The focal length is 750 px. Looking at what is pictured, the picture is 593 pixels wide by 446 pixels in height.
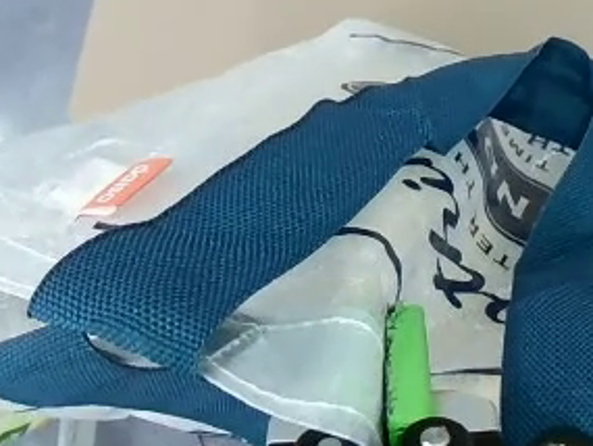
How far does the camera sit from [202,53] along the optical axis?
442mm

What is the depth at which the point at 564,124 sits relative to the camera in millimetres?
249

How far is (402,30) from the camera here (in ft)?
1.282

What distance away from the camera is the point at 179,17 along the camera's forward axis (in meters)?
0.443

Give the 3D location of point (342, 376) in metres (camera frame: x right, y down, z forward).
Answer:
(0.008, 0.027, 0.130)

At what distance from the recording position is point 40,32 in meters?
1.607

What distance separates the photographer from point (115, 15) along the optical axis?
46.1 centimetres

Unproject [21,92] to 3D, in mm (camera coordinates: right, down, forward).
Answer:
(-644, -288, 1659)

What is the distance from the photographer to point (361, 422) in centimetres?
11.8

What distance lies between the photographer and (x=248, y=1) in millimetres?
424

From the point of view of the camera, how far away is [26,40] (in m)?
1.628
